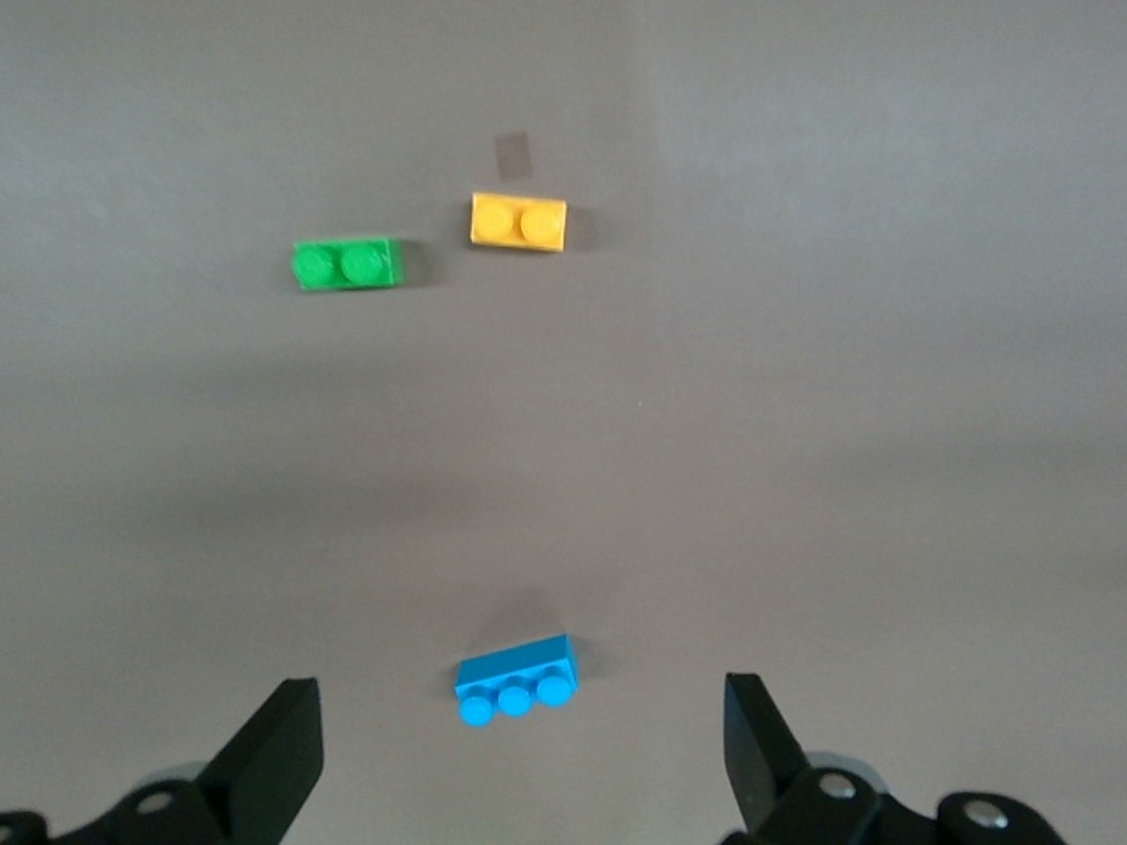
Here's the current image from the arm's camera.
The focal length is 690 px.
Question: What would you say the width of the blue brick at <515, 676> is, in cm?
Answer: I'd say 5.6 centimeters.

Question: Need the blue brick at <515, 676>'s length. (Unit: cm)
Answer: 9.9 centimeters or so.

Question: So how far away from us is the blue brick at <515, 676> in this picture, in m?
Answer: It's 0.539 meters away.

